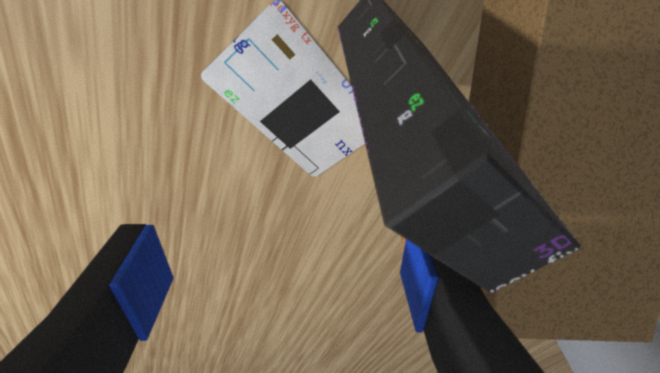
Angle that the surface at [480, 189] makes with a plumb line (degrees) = 90
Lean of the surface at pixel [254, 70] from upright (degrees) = 90
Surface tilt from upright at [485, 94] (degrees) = 0
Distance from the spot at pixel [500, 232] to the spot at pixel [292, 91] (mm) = 134
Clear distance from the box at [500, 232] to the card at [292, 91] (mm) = 12
